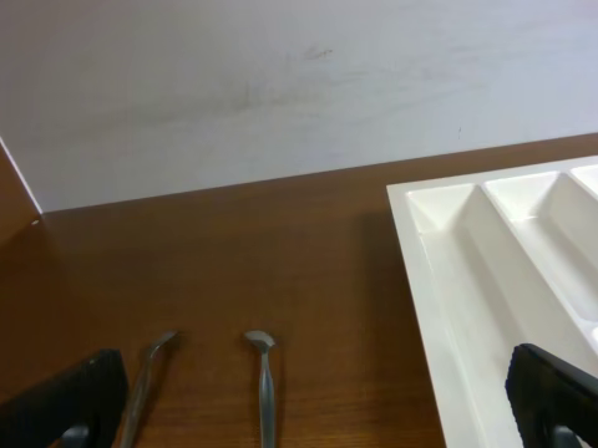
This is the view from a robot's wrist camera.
is the thin metal utensil near [142, 381] left of the jaws
1: No
2: Yes
=> 2
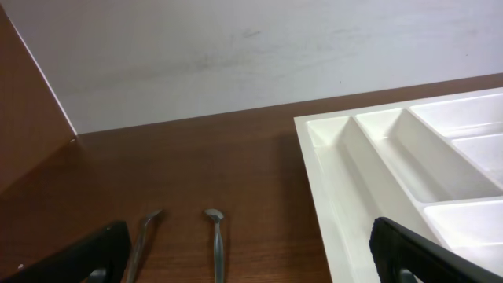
is the thin metal utensil near [142, 237] left of the jaws
1: No
2: Yes
=> 2
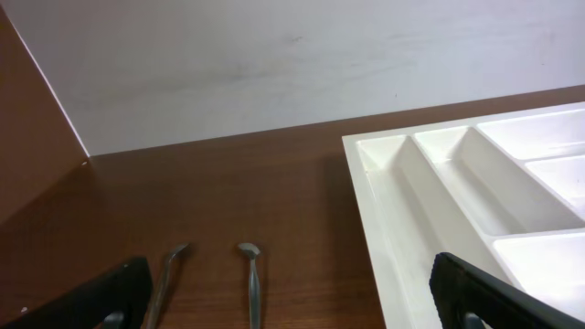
is the thin metal utensil near [249, 248] left of the jaws
1: Yes
2: No
=> 1
